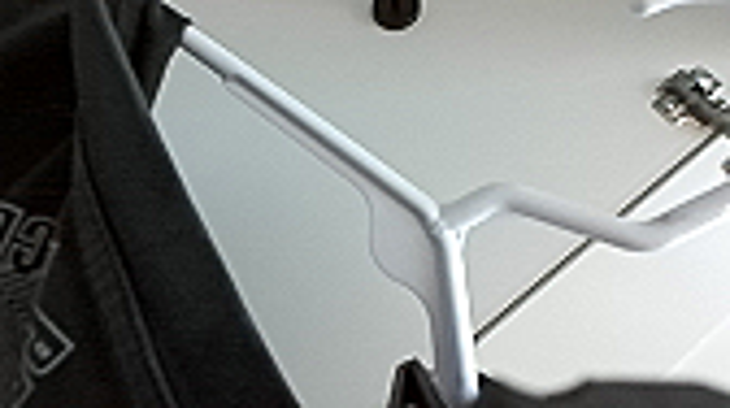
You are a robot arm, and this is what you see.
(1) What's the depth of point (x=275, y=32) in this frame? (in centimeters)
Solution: 33.1 cm.
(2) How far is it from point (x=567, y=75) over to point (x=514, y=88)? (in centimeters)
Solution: 4.7 cm.
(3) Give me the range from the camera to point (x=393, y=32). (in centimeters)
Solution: 33.5 cm.
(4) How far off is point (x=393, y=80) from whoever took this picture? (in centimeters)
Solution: 32.9 cm.
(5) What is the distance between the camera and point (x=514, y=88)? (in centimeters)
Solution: 32.9 cm.
